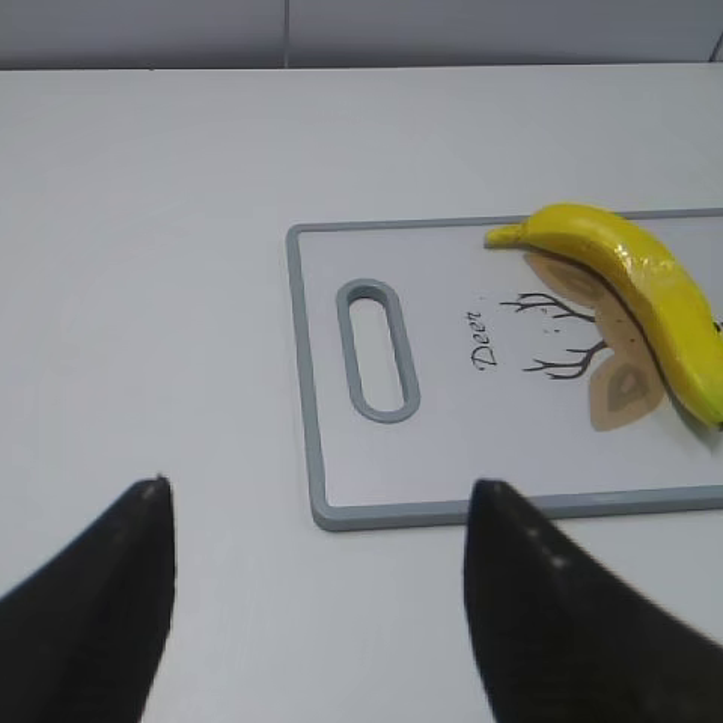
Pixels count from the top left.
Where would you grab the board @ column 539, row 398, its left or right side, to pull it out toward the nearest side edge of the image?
right

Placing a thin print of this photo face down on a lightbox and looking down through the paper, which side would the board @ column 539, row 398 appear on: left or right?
left

